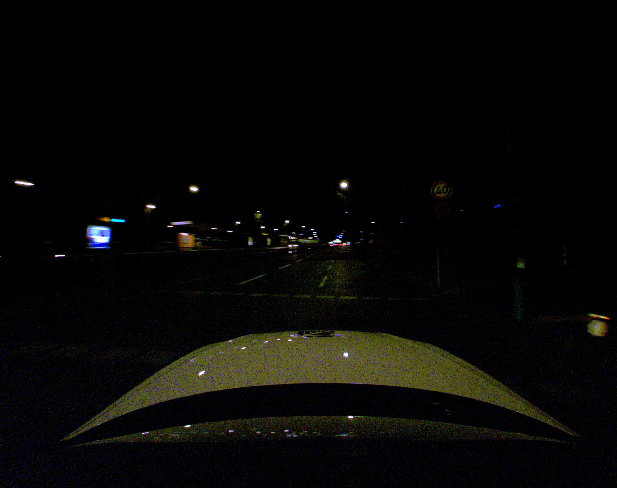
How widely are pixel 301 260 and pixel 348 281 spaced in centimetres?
1285

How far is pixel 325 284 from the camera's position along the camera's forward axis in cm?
888

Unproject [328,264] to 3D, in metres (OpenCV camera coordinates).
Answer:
(1.26, 1.70, 18.29)

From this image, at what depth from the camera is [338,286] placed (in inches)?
335

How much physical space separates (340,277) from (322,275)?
1313mm

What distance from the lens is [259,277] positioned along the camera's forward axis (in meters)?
10.9

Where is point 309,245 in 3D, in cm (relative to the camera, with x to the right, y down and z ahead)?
(-116, 92, 7418)

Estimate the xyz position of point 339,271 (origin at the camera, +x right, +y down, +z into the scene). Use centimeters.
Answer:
(155, 165, 1323)

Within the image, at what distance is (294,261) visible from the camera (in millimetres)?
21093

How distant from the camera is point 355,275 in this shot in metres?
11.6

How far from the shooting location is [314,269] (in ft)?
47.9

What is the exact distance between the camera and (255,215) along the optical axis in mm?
66239

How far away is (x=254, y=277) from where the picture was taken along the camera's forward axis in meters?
10.9

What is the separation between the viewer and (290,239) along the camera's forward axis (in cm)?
6019
